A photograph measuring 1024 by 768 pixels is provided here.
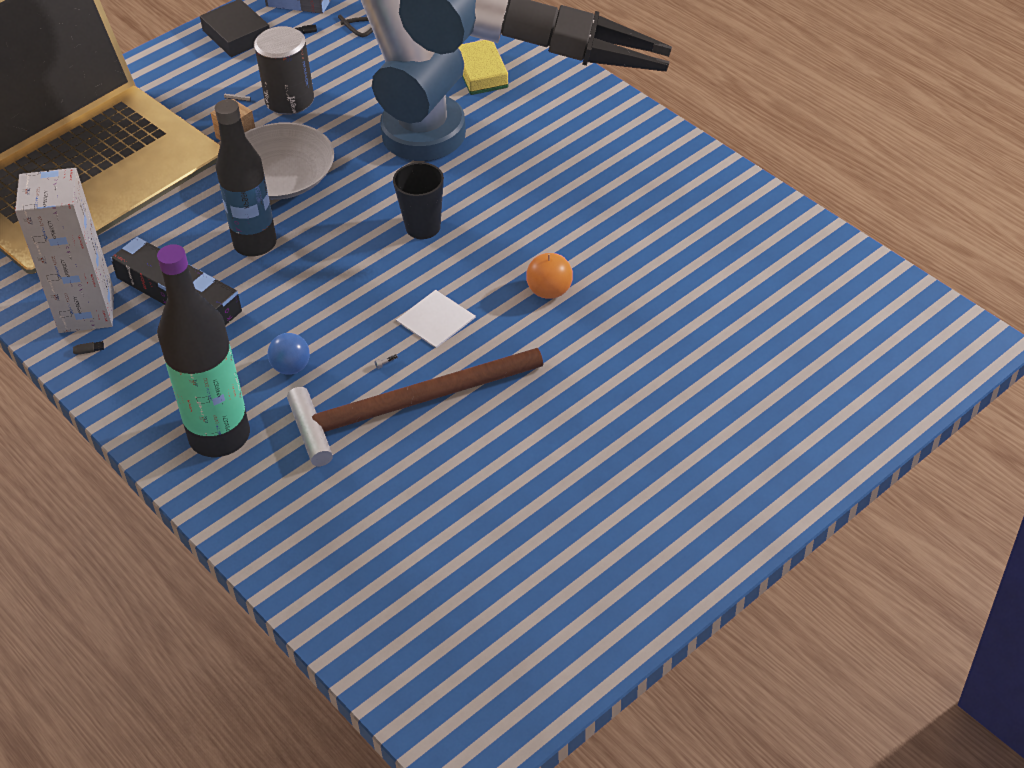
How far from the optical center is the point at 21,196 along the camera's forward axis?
74.52 inches

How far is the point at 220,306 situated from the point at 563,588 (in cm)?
60.2

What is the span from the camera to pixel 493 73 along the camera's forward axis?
232.7cm

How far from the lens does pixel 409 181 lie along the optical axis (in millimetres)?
2118

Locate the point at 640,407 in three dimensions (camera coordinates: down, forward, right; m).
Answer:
(0.029, 1.918, 0.158)

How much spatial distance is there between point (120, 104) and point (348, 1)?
418 millimetres

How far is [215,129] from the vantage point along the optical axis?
2.278 metres

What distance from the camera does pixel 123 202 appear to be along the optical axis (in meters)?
2.185

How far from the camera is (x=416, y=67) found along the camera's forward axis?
2.143 m

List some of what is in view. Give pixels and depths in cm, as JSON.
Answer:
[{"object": "box", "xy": [65, 249], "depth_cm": 193.1}, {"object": "ball", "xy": [288, 353], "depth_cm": 193.5}]

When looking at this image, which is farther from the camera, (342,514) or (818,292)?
(818,292)

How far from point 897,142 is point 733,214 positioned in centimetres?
130.1

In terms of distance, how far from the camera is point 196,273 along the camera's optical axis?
204.5cm

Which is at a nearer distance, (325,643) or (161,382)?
(325,643)

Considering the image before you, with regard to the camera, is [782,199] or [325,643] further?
[782,199]

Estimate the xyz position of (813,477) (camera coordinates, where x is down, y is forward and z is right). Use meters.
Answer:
(0.110, 1.837, 0.354)

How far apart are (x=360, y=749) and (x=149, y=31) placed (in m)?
1.977

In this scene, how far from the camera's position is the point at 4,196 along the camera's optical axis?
220.0 centimetres
